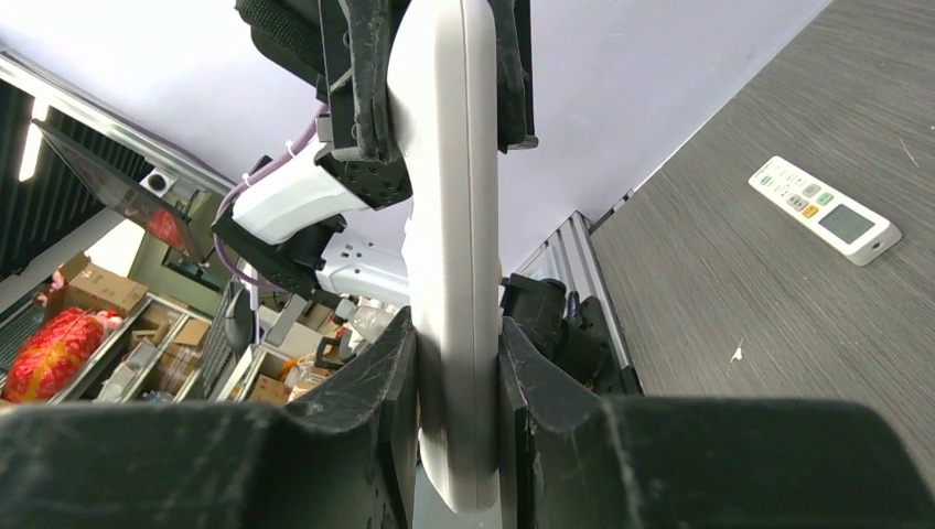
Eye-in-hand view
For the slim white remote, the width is 4 centimetres.
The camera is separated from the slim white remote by 38 centimetres.
